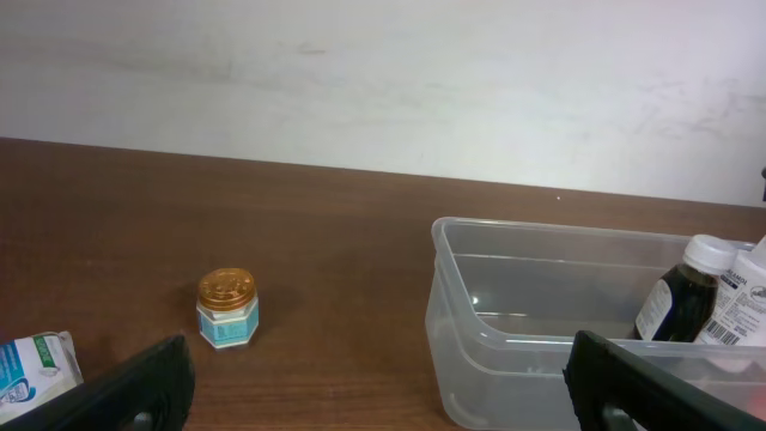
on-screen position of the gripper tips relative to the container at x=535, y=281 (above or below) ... below
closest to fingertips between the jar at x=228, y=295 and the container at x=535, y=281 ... the jar
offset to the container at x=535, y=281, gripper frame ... right: 13.7 cm, down: 13.5 cm, forward: 21.8 cm
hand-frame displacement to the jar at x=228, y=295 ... left: 11.1 cm, down: 10.0 cm, forward: 15.3 cm
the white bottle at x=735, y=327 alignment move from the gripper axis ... right: 29.7 cm, down: 15.5 cm
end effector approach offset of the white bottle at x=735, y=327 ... 18.1 cm
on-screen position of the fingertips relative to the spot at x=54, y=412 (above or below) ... above
